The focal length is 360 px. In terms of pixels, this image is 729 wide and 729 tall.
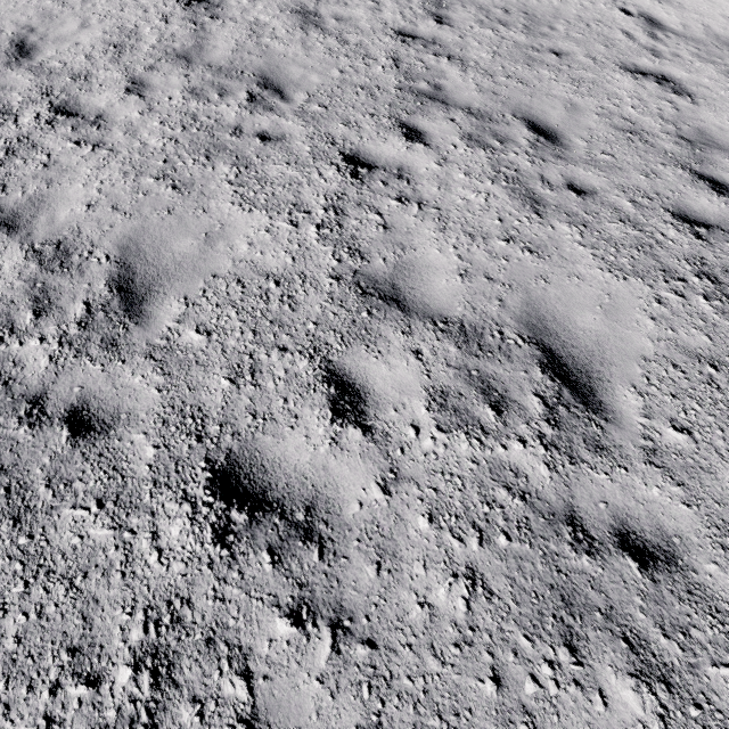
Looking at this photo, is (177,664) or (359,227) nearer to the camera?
(177,664)

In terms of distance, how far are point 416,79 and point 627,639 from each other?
292 inches

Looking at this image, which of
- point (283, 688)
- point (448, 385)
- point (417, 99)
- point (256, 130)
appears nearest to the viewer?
point (283, 688)

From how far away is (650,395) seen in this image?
3.13 m

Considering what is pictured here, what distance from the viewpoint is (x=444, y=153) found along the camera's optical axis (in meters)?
4.89

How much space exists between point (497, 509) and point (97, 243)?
14.7 ft

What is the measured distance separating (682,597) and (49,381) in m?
4.85

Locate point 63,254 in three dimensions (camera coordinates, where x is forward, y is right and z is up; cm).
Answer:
(365, -302, 110)

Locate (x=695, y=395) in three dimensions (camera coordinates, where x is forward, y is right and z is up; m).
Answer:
(3.15, 2.86, -0.27)

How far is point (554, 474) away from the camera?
2.75 m

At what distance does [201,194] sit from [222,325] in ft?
6.42

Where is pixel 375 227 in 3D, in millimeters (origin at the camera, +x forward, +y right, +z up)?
(4070, 121, 1533)

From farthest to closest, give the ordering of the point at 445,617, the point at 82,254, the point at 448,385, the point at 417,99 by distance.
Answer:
1. the point at 417,99
2. the point at 82,254
3. the point at 448,385
4. the point at 445,617

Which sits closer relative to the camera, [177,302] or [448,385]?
[448,385]

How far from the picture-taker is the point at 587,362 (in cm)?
327

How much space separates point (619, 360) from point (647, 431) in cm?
67

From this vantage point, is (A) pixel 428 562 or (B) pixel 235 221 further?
(B) pixel 235 221

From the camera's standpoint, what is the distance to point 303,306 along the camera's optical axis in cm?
346

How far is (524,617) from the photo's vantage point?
7.36 feet

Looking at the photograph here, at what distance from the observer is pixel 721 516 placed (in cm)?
264

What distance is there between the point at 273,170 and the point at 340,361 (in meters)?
2.89

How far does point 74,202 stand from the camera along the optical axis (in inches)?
159

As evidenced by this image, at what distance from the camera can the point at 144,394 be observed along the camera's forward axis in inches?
116
